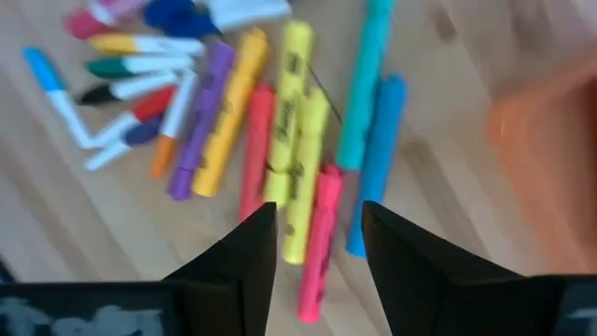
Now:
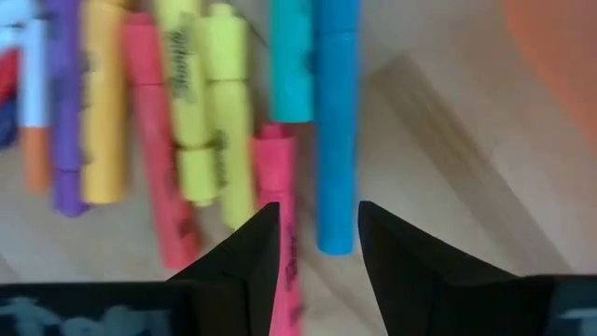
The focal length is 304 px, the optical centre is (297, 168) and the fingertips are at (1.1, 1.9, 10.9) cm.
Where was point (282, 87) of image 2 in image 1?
[346, 146]
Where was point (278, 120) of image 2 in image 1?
[339, 165]
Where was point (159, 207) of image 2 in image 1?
[245, 206]
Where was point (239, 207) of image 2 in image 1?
[300, 215]
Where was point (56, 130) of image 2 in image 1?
[187, 142]
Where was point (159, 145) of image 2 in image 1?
[256, 165]
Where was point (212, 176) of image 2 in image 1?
[287, 192]
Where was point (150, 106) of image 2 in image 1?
[258, 141]
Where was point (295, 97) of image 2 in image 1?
[353, 154]
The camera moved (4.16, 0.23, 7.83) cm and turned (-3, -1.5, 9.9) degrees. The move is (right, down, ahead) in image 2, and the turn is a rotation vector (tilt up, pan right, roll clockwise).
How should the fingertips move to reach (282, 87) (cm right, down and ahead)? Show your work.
In image 1: (346, 146)
Lens distortion: small
Corrected for the turn = (346, 146) rotated by (3, 1.5, -9.9) degrees = (349, 121)
Parallax in x = 349 - 282 = 67 px
Pixels from centre = 349 - 297 = 52 px
Depth = (focal length × move right - pixels from centre × move ahead) / parallax = (304 × 4.16 - 52 × 7.83) / 67 = (1264.64 - 407.16) / 67 = 857.48 / 67 = 12.8 cm
Right of the camera = (x - centre x) × depth / focal length = (282 - 297) × 12.8 / 304 = -0.6 cm
Down from the camera = (y - centre y) × depth / focal length = (87 - 168) × 12.8 / 304 = -3.4 cm
Offset = (right, down, depth) - fingertips = (-0.6, -3.4, 12.8) - (1.1, 1.9, 10.9) = (-1.7, -5.3, 1.9) cm
Would the fingertips close on that exact spot? no
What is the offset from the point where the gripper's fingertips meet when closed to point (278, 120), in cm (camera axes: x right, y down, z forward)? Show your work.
In image 1: (339, 165)
Lens distortion: small
Corrected for the turn = (339, 165) rotated by (3, 1.5, -9.9) degrees = (345, 141)
Parallax in x = 345 - 278 = 67 px
Pixels from centre = 345 - 297 = 48 px
Depth = (focal length × move right - pixels from centre × move ahead) / parallax = (304 × 4.16 - 48 × 7.83) / 67 = (1264.64 - 375.84) / 67 = 888.8 / 67 = 13.3 cm
Right of the camera = (x - centre x) × depth / focal length = (278 - 297) × 13.3 / 304 = -0.8 cm
Down from the camera = (y - centre y) × depth / focal length = (120 - 168) × 13.3 / 304 = -2.1 cm
Offset = (right, down, depth) - fingertips = (-0.8, -2.1, 13.3) - (1.1, 1.9, 10.9) = (-1.9, -4.0, 2.4) cm
Would the fingertips close on that exact spot? no
